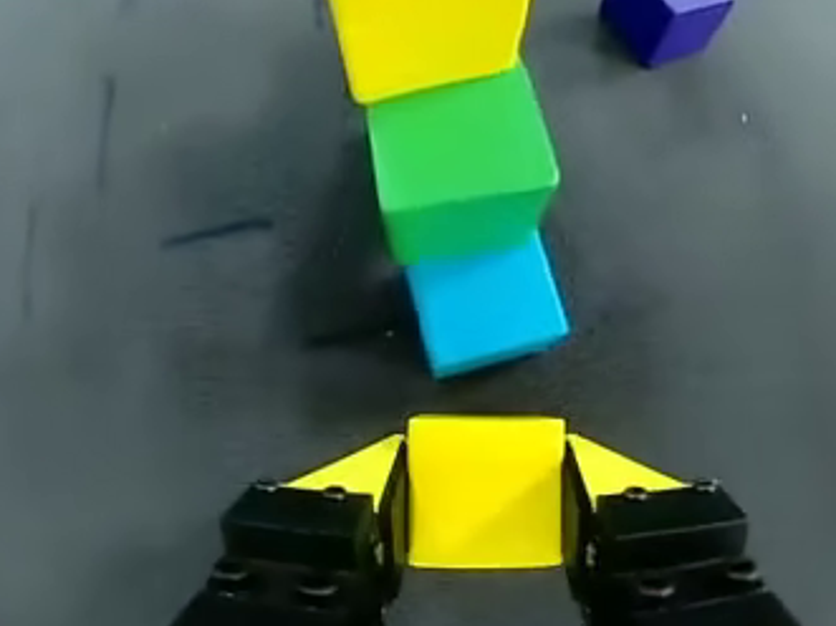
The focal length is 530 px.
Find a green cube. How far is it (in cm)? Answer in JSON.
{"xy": [463, 152], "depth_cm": 8.9}
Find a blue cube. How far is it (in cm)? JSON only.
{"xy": [486, 306], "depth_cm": 11.1}
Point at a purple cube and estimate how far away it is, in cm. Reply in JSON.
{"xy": [670, 1], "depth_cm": 14.6}
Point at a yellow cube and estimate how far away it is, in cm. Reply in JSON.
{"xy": [486, 475], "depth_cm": 9.8}
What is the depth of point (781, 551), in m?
0.122
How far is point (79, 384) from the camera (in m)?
0.123
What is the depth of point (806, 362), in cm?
14.2
